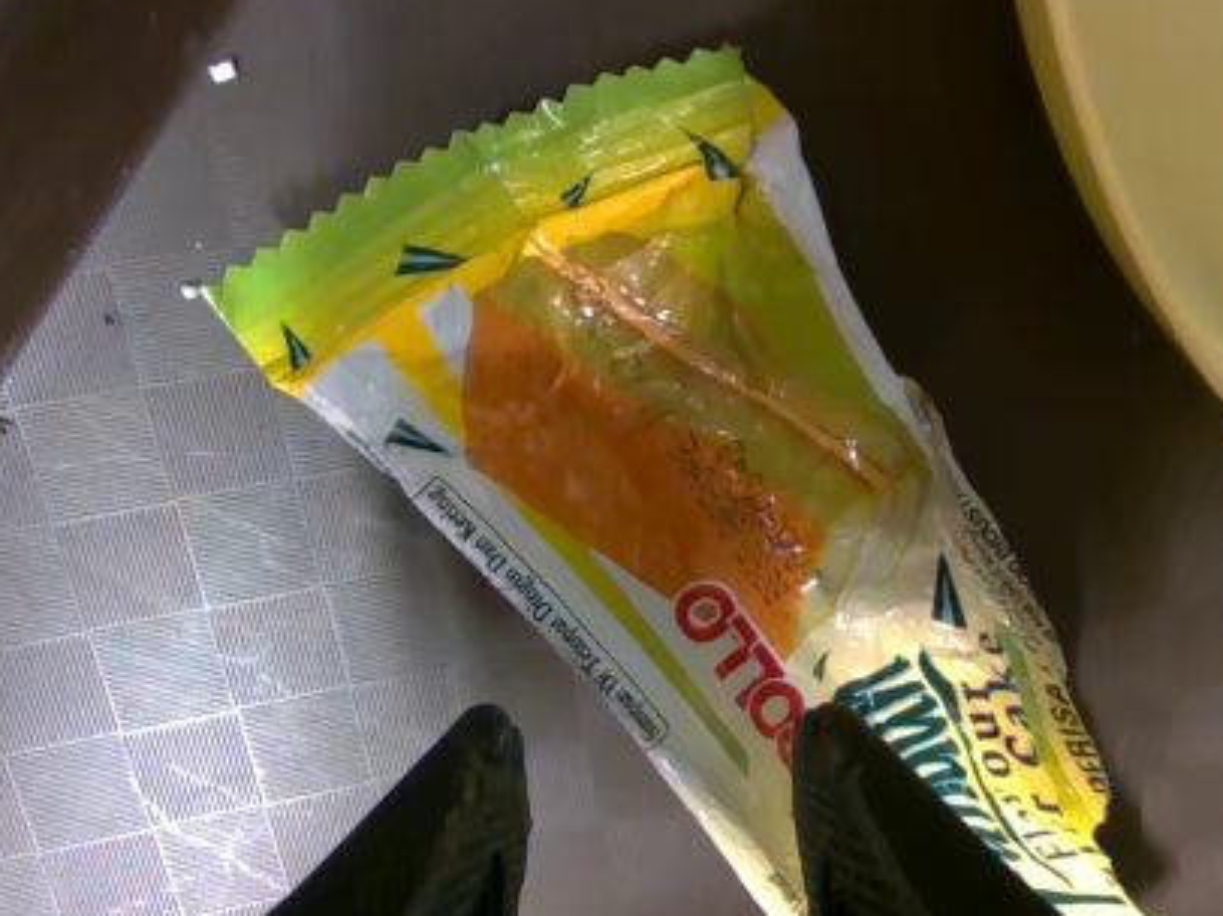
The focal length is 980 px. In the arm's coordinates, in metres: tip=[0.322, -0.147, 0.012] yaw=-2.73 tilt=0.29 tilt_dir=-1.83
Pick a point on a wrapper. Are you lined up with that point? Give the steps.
Wrapper: at (558, 317)
Spot straight below the gripper: (631, 736)
Gap right in the image ≈ -0.006 m
Gap up in the image ≈ 0.041 m
Image right, in the arm's axes = (cos(yaw), sin(yaw)) = (cos(-2.73), sin(-2.73)) = (-0.916, -0.400)
Image up, in the arm's axes = (-sin(yaw), cos(yaw)) = (0.400, -0.916)
Move = gap right · image right + gap up · image up = -0.006 · (-0.916, -0.400) + 0.041 · (0.400, -0.916) = (0.022, -0.035) m
Goal = tip + move = (0.322, -0.147) + (0.022, -0.035) = (0.344, -0.182) m
Length of the move = √(0.022² + (-0.035)²) = 0.041 m
Lined up (within 0.02 m)? 0.041 ≥ 0.02, so no
